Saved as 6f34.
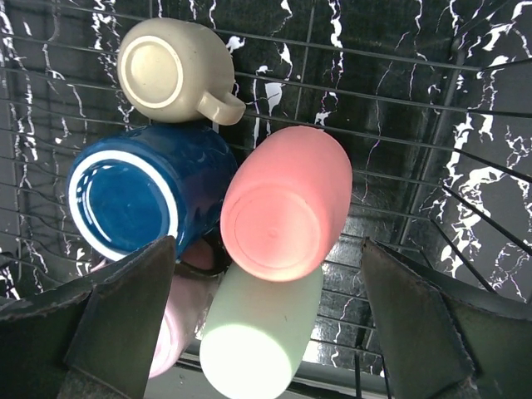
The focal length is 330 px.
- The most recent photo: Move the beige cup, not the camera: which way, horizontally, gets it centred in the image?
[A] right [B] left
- [A]
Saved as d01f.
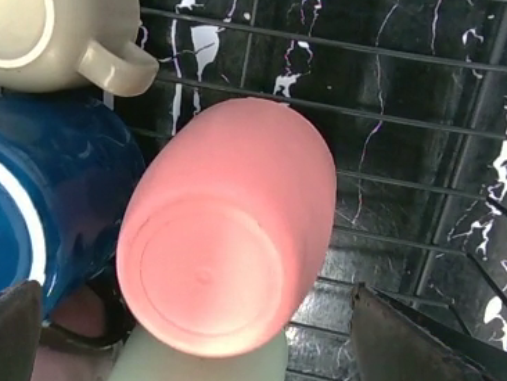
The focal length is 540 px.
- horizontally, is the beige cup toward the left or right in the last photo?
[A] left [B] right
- [A]
